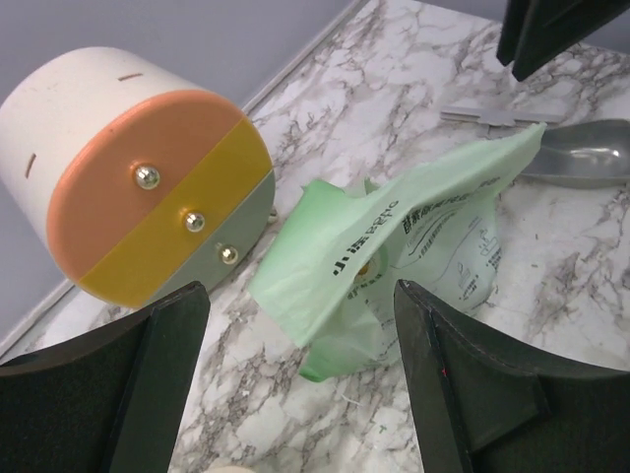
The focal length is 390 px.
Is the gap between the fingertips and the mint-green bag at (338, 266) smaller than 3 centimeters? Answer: No
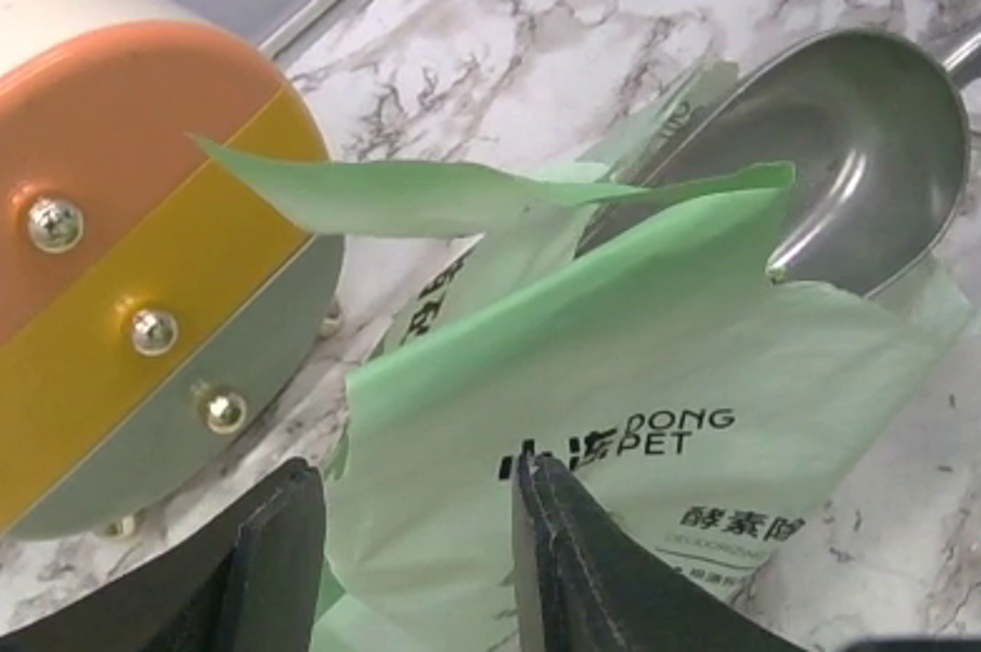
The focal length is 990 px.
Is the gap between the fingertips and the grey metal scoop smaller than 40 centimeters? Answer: Yes
